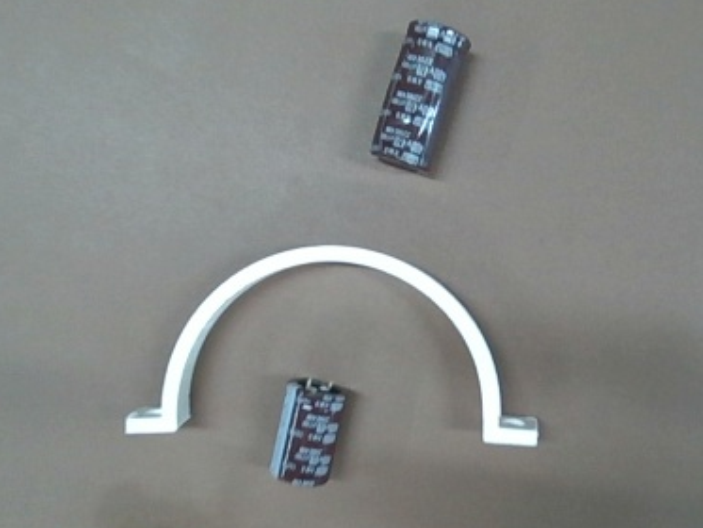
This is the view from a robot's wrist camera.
Depth reading at the white curved clamp? Answer in inches. Format: JSON
=> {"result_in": 13}
Can you measure the white curved clamp at (502, 429) to the small dark-brown cylindrical electrolytic capacitor at (434, 51)? Answer in inches. Format: JSON
=> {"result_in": 7}
0.65 inches of clearance, enough for the small dark-brown cylindrical electrolytic capacitor? Format: JSON
=> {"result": false}
